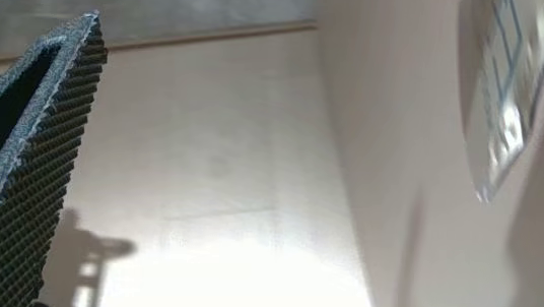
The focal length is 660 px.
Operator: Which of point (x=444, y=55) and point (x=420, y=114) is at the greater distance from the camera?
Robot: Point (x=420, y=114)
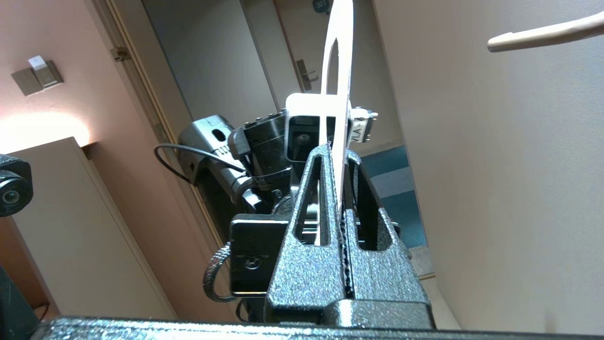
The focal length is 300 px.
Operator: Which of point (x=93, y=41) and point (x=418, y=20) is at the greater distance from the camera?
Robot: Point (x=93, y=41)
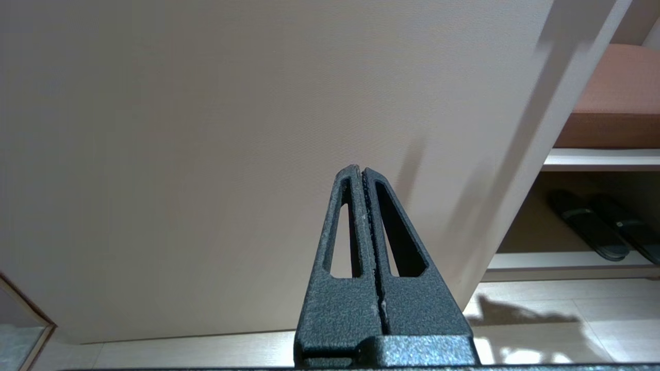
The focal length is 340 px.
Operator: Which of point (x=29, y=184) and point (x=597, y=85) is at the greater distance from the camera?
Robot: Point (x=597, y=85)
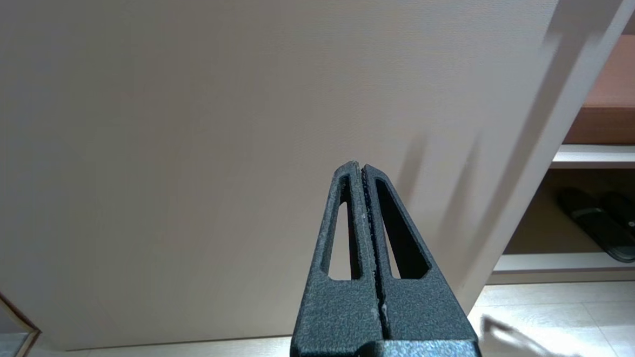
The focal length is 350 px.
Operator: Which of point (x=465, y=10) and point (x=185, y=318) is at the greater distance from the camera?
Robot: Point (x=185, y=318)
